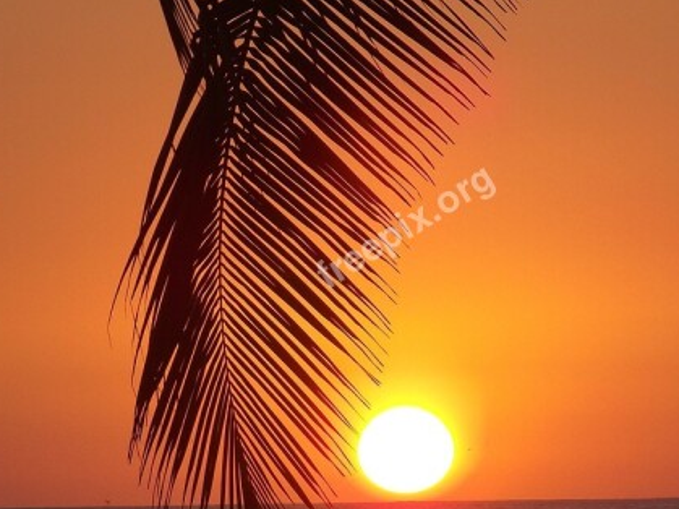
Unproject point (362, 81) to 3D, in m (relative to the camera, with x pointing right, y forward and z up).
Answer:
(0.05, 3.56, 0.41)

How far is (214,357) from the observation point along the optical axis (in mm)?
3652

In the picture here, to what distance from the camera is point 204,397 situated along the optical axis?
3642 millimetres

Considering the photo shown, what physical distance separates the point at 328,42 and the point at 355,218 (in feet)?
1.46

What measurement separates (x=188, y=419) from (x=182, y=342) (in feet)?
0.60

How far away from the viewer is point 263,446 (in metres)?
3.58

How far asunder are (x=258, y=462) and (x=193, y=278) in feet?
1.55

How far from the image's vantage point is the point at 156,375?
364 centimetres

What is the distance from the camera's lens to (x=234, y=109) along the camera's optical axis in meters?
3.72

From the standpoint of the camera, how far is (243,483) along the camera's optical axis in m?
3.60

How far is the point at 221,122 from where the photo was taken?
3621 millimetres

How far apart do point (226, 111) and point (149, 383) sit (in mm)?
683

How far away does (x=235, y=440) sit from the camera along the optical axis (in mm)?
3613

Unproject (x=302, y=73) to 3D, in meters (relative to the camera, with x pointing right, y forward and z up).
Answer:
(-0.09, 3.65, 0.44)

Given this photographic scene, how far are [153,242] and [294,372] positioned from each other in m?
0.46

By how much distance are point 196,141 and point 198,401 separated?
0.62 meters

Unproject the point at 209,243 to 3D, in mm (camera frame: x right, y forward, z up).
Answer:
(-316, 3691, 25)

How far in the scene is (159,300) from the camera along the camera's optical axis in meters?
3.63
